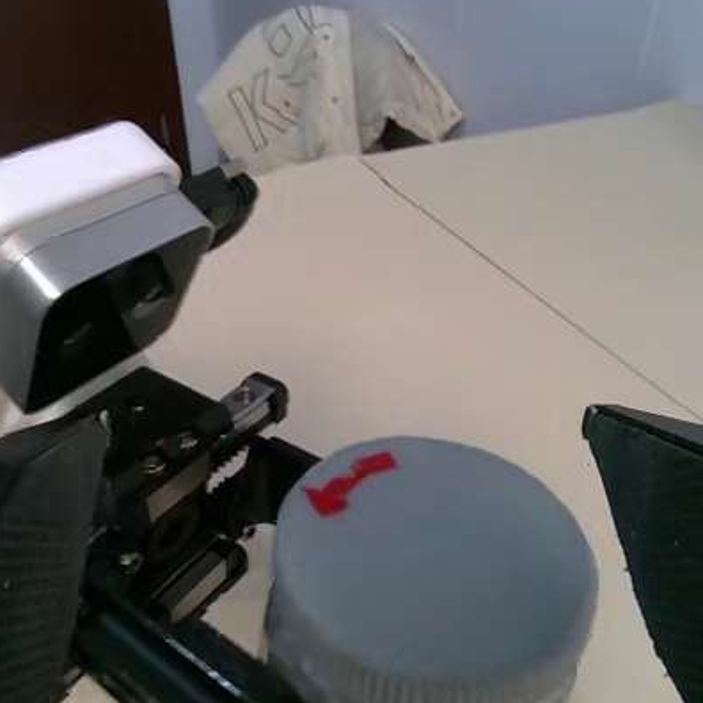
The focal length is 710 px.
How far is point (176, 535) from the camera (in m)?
0.16
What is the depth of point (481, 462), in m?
0.12
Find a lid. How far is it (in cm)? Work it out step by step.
Location: (432, 574)
Opposite edges: (274, 565), (596, 599)
Apparent span = √((596 - 274)² + (599 - 565)²) = 324 px
True span ≈ 4.7 cm
Depth = focal length × true span / apparent span = 710 × 4.7 / 324 = 10.3 cm
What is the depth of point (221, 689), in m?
0.11
